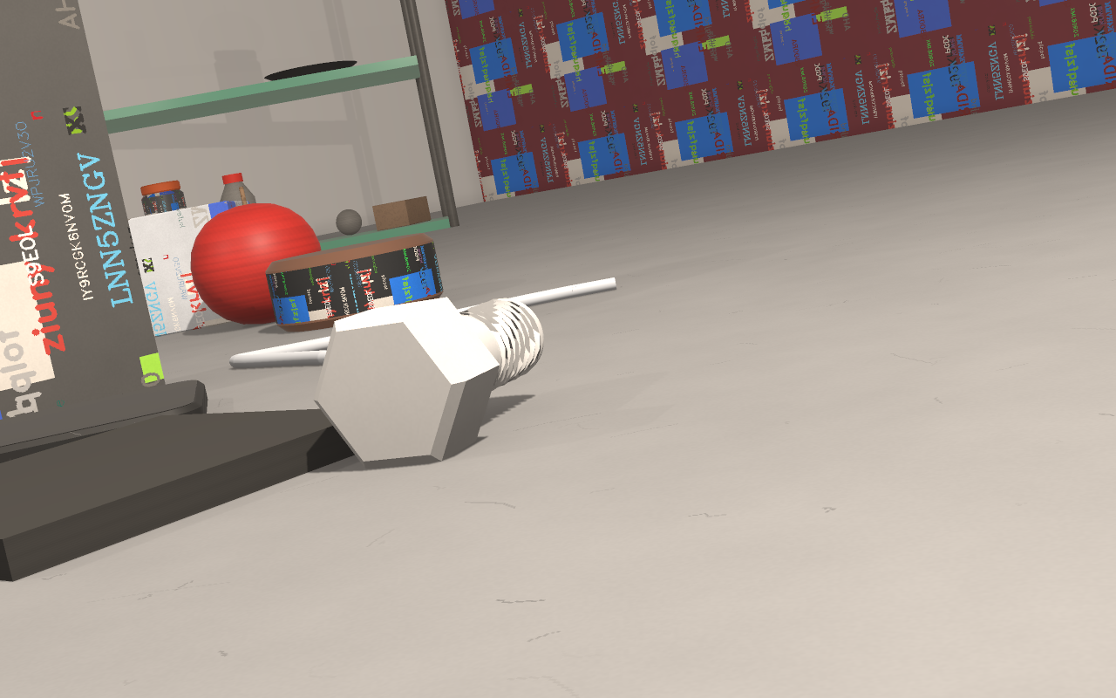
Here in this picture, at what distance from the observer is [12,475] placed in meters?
0.307

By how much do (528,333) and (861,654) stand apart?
19.0 cm

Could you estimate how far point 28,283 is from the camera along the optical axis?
0.470 m

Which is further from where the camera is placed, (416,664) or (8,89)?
(8,89)

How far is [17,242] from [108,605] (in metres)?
0.296

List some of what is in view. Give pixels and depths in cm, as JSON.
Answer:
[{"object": "tile", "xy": [149, 479], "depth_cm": 26.7}, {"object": "can", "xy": [352, 281], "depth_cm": 63.4}]

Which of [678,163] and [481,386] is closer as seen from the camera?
[481,386]

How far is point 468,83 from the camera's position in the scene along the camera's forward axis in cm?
451.5

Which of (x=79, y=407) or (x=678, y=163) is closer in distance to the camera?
(x=79, y=407)

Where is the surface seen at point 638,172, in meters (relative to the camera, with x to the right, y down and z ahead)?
(0.251, -0.549, 4.179)

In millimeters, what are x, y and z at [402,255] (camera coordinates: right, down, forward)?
(-75, -45, 645)

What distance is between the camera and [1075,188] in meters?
0.634

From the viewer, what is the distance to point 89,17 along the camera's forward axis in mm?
3448

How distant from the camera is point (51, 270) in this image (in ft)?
1.559

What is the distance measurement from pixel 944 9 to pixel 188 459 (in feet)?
11.507

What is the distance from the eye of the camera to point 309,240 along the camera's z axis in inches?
29.10

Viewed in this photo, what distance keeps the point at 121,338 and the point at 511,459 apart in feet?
0.910

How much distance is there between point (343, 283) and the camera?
634mm
